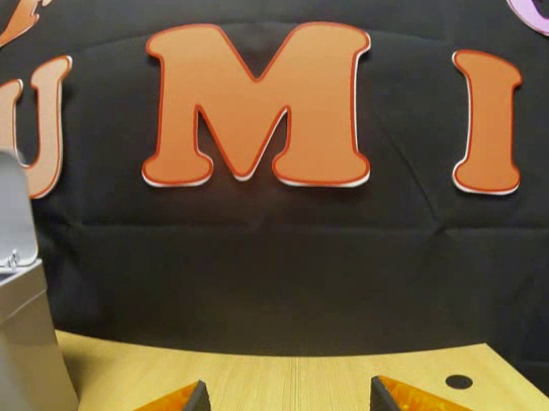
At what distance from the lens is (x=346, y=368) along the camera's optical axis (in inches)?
20.25

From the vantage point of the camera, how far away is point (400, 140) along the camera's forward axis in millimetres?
480

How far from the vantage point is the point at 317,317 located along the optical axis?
20.97 inches

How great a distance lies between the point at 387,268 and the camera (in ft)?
1.668

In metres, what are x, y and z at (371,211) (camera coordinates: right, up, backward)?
(0.153, -0.009, -0.495)

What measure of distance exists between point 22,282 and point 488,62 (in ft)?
2.784

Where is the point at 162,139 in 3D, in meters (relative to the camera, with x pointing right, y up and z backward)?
(-0.179, 0.123, -0.490)

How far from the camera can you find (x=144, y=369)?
1.605 ft

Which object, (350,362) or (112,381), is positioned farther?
(350,362)

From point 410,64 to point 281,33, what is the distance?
0.223 m

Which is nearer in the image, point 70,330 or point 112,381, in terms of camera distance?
point 112,381

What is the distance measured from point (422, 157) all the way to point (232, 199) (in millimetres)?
315

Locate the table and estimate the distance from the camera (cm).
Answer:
[317,384], 46.7 cm

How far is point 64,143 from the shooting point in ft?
1.638

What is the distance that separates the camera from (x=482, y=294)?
1.667 feet

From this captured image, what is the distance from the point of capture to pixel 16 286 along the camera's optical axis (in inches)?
11.37

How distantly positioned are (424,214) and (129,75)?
0.569 meters
